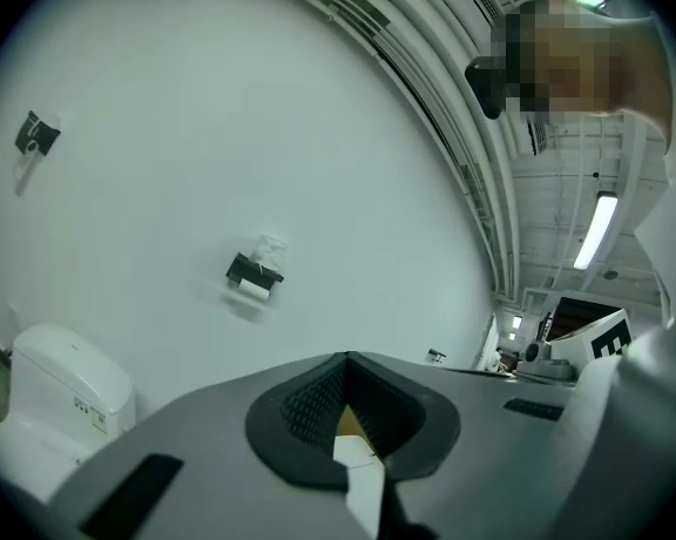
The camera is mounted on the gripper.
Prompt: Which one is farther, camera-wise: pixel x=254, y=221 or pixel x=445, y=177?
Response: Pixel x=445, y=177

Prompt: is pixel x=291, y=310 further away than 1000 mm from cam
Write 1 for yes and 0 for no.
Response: 0

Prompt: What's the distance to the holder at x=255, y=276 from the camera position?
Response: 530 mm

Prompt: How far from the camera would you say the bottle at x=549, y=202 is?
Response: Not found

